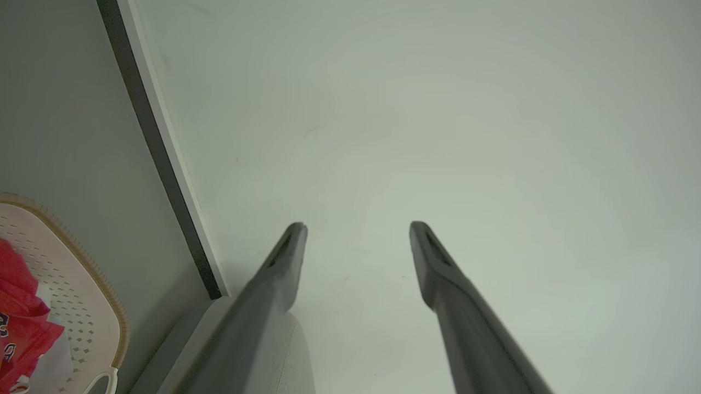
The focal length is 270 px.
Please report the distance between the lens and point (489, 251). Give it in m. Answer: I'd say 0.686 m.
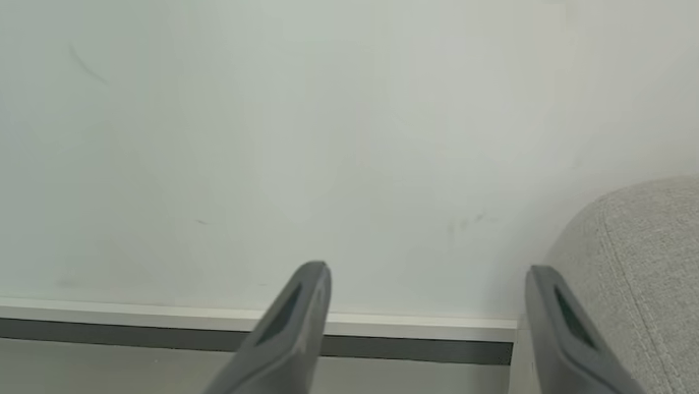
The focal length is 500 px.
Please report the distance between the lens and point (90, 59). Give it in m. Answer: I'd say 0.509 m.
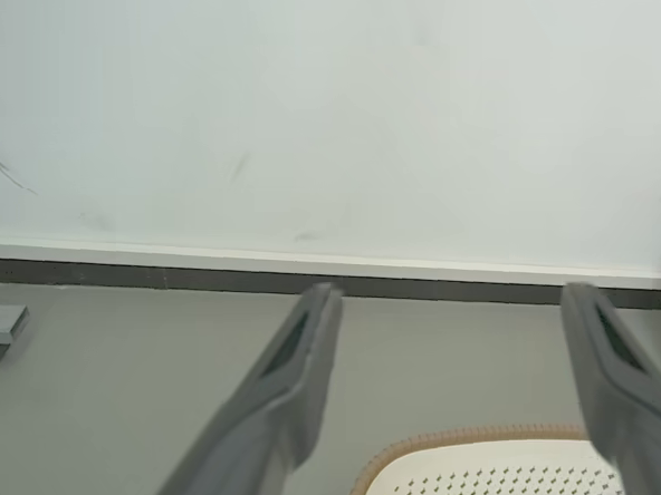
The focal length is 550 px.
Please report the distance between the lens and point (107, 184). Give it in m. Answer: I'd say 0.722 m.
